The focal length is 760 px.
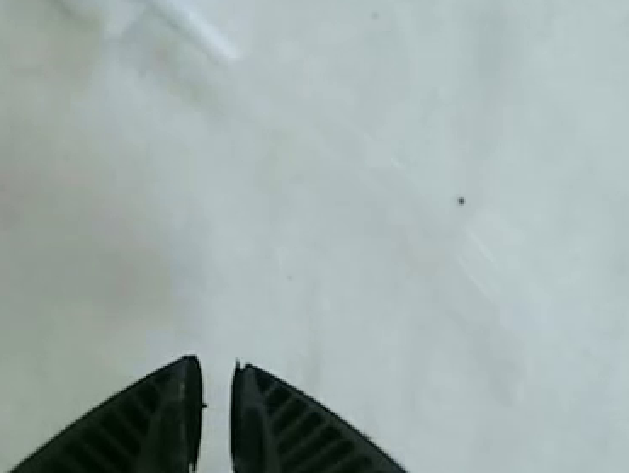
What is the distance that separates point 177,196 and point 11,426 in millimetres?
58

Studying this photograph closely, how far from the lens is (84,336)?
0.472 feet

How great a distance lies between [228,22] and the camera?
0.133 meters

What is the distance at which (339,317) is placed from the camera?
0.483 ft

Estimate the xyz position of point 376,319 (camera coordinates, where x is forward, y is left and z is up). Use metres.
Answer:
(0.148, -0.012, -0.016)

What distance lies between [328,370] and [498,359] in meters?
0.033

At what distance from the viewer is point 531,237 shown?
0.147 meters

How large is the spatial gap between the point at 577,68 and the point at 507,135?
16 mm

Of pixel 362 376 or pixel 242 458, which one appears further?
pixel 362 376

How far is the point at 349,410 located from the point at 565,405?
4.2 centimetres

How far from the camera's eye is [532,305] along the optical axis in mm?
150

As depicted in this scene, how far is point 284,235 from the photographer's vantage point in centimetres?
14.3

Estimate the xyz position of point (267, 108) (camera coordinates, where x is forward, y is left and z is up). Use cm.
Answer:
(13.7, 0.8, 2.3)

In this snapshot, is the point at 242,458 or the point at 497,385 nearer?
the point at 242,458

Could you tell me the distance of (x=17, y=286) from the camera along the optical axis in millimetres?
141

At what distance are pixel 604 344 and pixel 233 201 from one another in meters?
0.077

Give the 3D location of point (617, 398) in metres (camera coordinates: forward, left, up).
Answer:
(0.156, -0.059, -0.032)

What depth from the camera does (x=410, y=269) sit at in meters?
0.146

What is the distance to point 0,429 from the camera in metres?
0.147

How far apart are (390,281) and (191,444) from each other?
49mm

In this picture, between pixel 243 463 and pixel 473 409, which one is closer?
pixel 243 463
